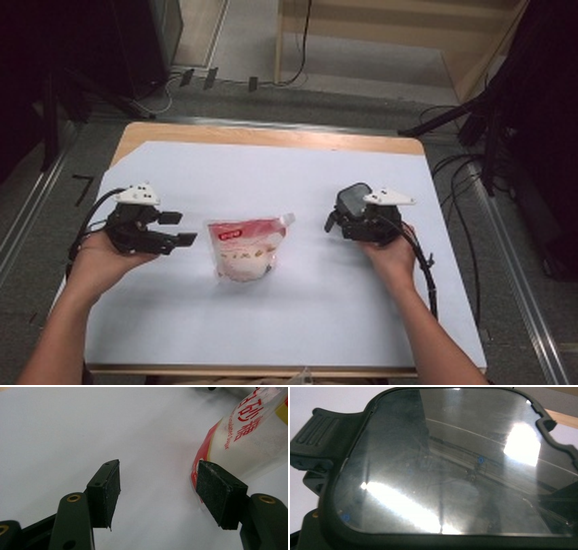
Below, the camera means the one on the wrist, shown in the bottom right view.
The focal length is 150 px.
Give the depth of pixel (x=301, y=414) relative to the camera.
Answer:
21.6 cm
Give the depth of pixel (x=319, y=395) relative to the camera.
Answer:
25.0 cm
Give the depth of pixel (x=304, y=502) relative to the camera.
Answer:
13.6 cm
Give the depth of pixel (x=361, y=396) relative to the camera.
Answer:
25.1 cm
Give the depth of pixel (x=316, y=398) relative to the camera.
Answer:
24.4 cm
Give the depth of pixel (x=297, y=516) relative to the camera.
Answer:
12.7 cm
